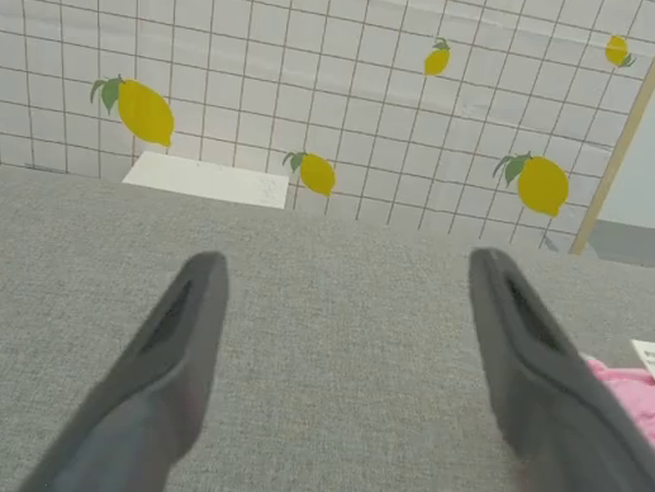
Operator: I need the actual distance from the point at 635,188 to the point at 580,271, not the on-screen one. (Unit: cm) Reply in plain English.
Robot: Roughly 80.1 cm in a straight line.
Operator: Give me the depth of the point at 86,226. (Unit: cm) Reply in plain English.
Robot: 34.7 cm.
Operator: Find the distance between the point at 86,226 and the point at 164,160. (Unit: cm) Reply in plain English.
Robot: Estimated: 57.1 cm.
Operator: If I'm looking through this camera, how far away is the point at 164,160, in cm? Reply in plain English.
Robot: 89.7 cm from the camera.
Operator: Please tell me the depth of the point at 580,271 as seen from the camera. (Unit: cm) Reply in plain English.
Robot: It's about 40.9 cm away.
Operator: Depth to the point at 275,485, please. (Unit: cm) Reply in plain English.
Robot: 22.3 cm.
